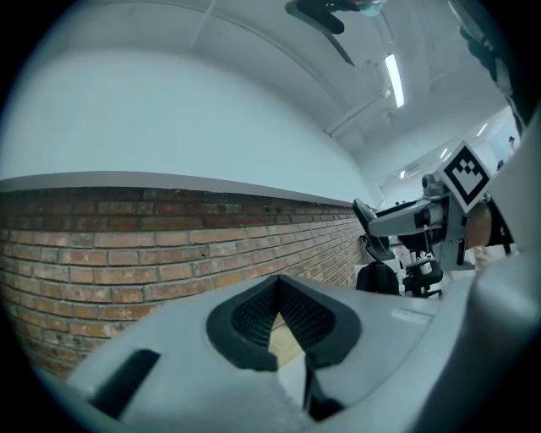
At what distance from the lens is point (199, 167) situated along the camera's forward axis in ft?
1.26

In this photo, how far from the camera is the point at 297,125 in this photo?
110.4 centimetres

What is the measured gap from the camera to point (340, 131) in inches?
73.10

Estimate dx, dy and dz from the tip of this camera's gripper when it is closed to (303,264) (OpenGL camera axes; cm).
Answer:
(17.3, -23.5, -59.6)

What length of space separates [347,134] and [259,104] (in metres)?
2.44

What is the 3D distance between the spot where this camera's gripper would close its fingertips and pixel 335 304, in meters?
0.06

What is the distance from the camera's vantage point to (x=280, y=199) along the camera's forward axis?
0.77 meters

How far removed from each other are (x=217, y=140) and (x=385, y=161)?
365.1 centimetres

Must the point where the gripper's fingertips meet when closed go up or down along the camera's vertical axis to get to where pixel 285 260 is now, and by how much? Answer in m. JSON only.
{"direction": "down", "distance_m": 0.185}

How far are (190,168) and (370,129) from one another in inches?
145.09

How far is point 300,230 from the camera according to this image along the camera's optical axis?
0.79m

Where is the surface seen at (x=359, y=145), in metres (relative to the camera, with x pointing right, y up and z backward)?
(2.207, 1.763, -2.649)

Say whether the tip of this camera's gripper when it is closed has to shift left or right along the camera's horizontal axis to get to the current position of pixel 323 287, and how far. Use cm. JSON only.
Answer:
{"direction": "right", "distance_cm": 2.8}

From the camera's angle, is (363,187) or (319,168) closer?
(319,168)

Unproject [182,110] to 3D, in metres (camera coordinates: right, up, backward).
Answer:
(-0.402, 0.464, -0.397)

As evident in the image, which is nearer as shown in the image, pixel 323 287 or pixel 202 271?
pixel 323 287

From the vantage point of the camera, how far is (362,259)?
1286 millimetres

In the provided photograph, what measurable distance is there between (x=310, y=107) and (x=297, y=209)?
1.90 meters

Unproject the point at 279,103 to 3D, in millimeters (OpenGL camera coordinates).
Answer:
(68, 1176, -1092)

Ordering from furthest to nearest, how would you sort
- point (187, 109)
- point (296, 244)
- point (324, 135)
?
point (324, 135) > point (296, 244) > point (187, 109)

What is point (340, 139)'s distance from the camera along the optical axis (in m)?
2.44

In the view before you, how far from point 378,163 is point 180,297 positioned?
3.94 metres

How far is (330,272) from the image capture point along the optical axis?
0.83 metres

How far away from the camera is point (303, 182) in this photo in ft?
2.46

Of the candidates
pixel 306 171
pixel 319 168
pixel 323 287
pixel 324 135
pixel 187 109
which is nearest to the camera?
pixel 323 287

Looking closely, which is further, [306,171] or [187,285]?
[306,171]

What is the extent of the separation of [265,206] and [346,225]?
3.372ft
